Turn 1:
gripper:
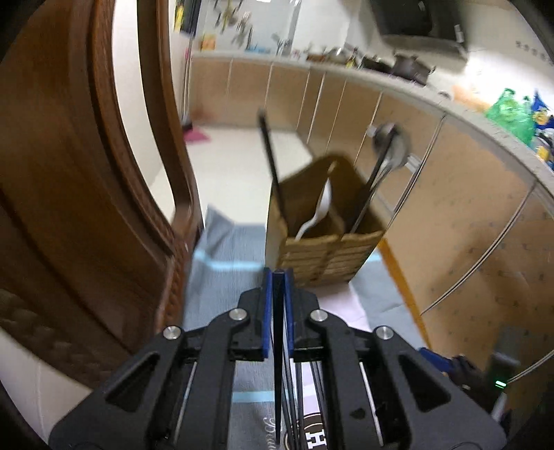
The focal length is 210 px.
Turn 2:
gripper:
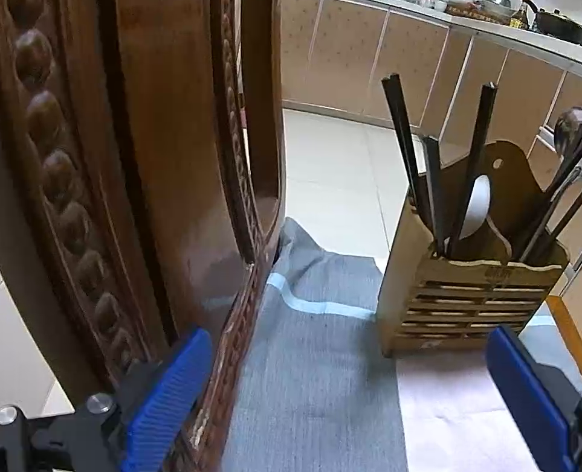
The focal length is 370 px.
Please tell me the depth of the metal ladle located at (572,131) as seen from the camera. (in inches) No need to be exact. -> 10
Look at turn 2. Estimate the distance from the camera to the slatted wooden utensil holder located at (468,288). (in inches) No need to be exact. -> 11
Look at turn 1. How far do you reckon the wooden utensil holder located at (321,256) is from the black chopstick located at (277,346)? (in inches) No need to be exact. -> 6
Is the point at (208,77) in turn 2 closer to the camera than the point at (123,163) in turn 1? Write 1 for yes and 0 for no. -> 0
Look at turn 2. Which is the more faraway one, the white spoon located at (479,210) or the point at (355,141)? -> point at (355,141)
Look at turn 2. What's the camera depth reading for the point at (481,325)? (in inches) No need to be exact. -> 12
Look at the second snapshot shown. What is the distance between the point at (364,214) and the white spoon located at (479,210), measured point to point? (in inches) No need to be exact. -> 42
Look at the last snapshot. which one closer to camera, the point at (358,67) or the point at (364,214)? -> point at (364,214)
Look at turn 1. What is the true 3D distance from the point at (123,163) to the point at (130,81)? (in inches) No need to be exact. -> 36
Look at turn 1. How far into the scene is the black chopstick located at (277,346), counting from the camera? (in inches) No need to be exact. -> 5
